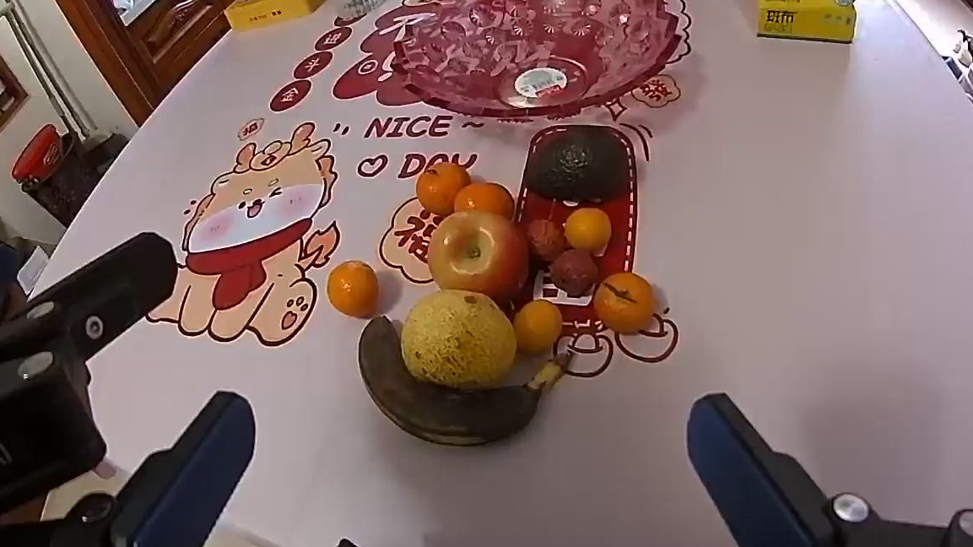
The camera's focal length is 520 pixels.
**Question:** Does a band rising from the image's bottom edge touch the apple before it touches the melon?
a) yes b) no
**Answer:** b

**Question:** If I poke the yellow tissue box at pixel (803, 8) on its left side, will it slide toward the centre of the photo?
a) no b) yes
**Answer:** a

